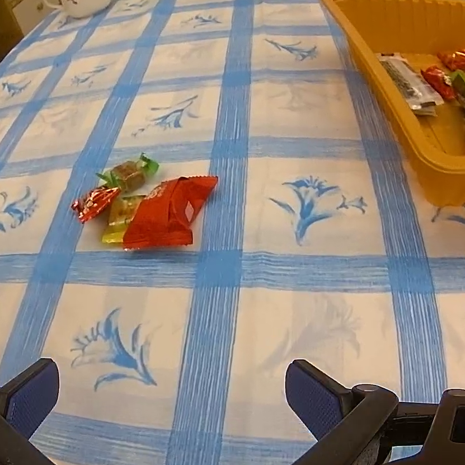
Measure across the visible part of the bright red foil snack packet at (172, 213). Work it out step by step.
True size ≈ 3.6 cm
Endpoints: (142, 201), (192, 221)
Size in the image = sqrt((192 - 142)^2 + (221 - 201)^2) = 54 px
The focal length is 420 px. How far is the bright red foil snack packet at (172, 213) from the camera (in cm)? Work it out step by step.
Depth = focal length * true size / size in the image = 420 * 3.6 / 54 = 28.0 cm
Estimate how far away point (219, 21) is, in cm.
47.8
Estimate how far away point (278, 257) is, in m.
0.256
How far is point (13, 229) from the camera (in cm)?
32.9
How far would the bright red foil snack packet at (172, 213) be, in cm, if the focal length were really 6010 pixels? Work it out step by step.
Depth = focal length * true size / size in the image = 6010 * 3.6 / 54 = 400.7 cm
